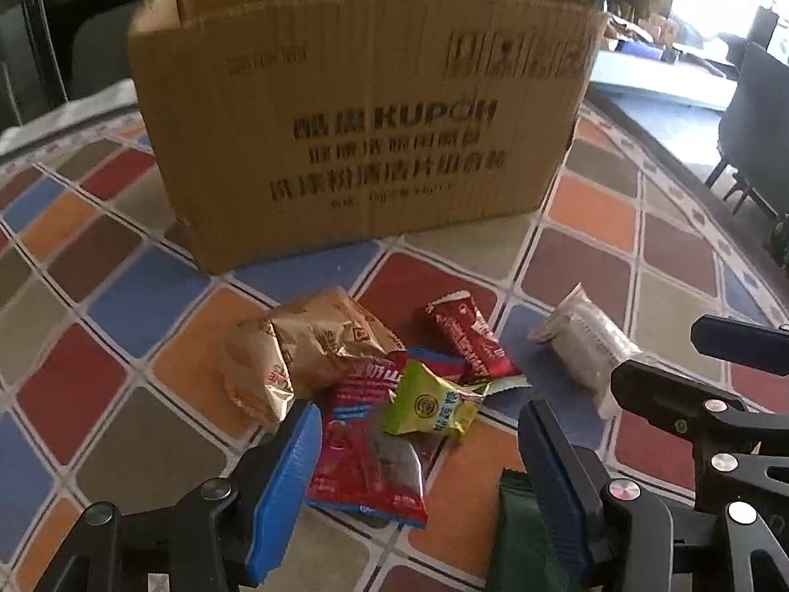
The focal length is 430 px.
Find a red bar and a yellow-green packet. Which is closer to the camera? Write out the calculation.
Red bar: at (470, 342), depth ≈ 19.6 cm
Yellow-green packet: at (432, 404), depth ≈ 16.1 cm
Comparison: 16.1 < 19.6
Closer: yellow-green packet
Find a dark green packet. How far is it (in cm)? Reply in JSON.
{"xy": [529, 577], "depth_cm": 13.7}
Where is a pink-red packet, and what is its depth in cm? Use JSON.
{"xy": [370, 466], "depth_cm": 15.9}
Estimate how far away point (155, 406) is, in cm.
17.7
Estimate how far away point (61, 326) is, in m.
0.195
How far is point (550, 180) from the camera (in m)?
0.263
